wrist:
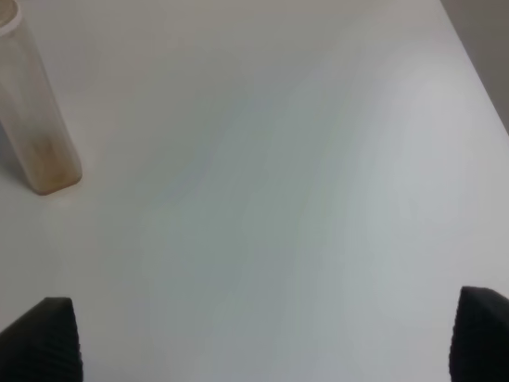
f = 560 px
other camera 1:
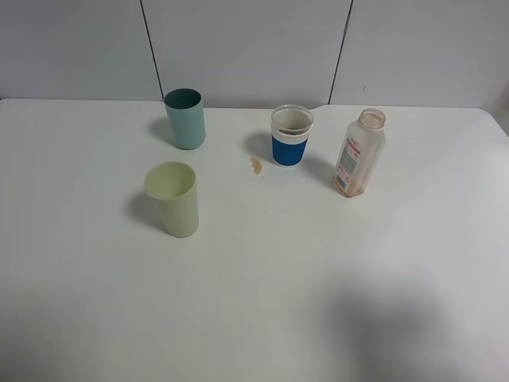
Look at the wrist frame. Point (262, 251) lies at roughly 41.3 centimetres from the camera.
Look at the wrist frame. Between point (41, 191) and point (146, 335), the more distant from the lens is point (41, 191).
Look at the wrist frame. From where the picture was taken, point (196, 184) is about 45.2 centimetres away.
